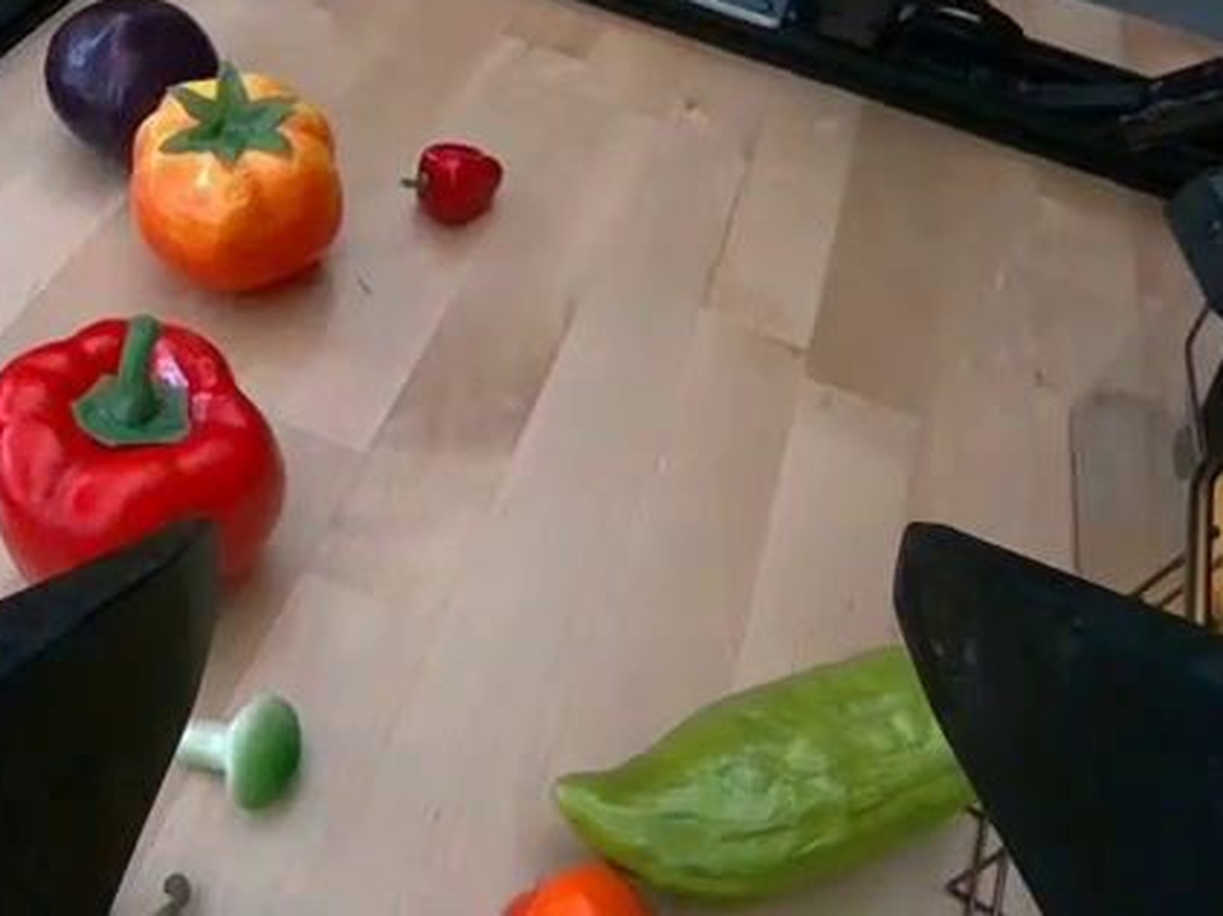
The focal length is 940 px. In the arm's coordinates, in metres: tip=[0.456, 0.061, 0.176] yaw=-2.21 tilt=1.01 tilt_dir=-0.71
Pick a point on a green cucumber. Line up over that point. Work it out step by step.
Green cucumber: pixel (772, 787)
Where the gripper would land: (437, 878)
Gap right in the picture: about 0.079 m
Gap up in the picture: about 0.015 m
Picture right, in the arm's axes = (cos(yaw), sin(yaw)) = (cos(-2.21), sin(-2.21)) = (-0.597, -0.803)
Picture up, in the arm's axes = (-sin(yaw), cos(yaw)) = (0.803, -0.597)
Move = gap right * picture right + gap up * picture up = 0.079 * (-0.597, -0.803) + 0.015 * (0.803, -0.597) = (-0.035, -0.072) m
Goal = tip + move = (0.456, 0.061) + (-0.035, -0.072) = (0.421, -0.011) m
Distance to move = sqrt((-0.035)^2 + (-0.072)^2) = 0.080 m
Lined up before moving (within 0.02 m)? 0.080 >= 0.02, so no
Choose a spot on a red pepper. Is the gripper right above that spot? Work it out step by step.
Red pepper: pixel (134, 439)
Where the gripper would land: (437, 878)
Gap right in the picture: about -0.084 m
Gap up in the picture: about 0.083 m
Picture right, in the arm's axes = (cos(yaw), sin(yaw)) = (cos(-2.21), sin(-2.21)) = (-0.597, -0.803)
Picture up, in the arm's axes = (-sin(yaw), cos(yaw)) = (0.803, -0.597)
Move = gap right * picture right + gap up * picture up = -0.084 * (-0.597, -0.803) + 0.083 * (0.803, -0.597) = (0.117, 0.018) m
Goal = tip + move = (0.456, 0.061) + (0.117, 0.018) = (0.573, 0.079) m
Distance to move = sqrt(0.117^2 + 0.018^2) = 0.118 m
Lined up (within 0.02 m)? 0.118 >= 0.02, so no
